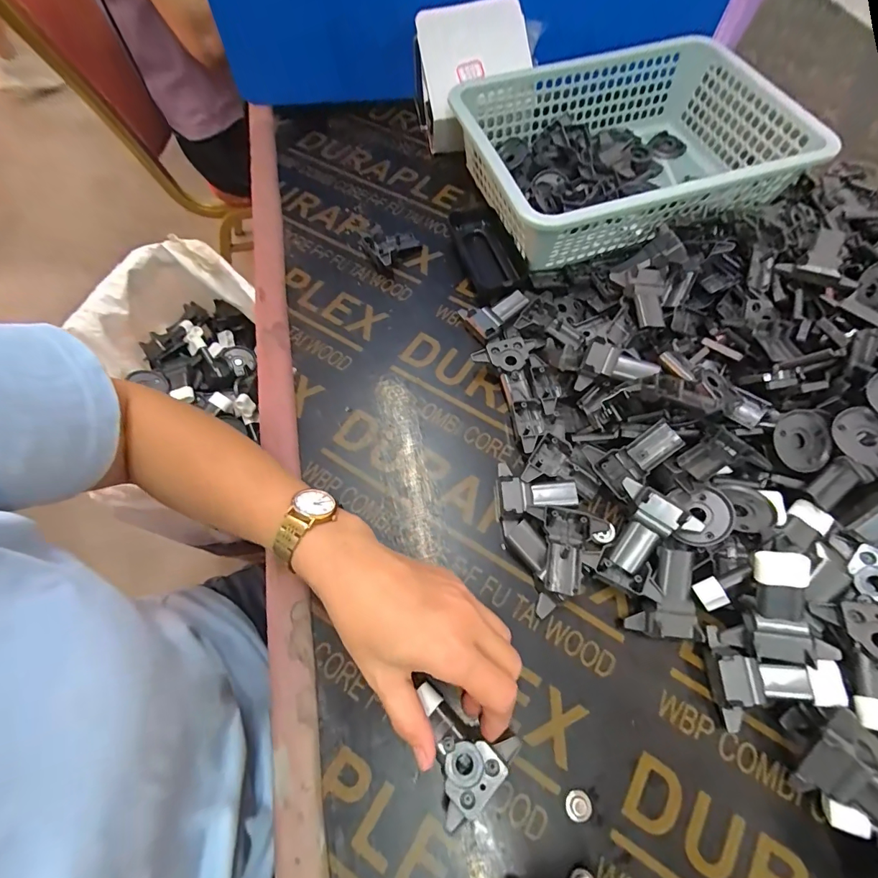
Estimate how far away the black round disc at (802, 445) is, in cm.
29.9
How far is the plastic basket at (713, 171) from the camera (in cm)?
44.2
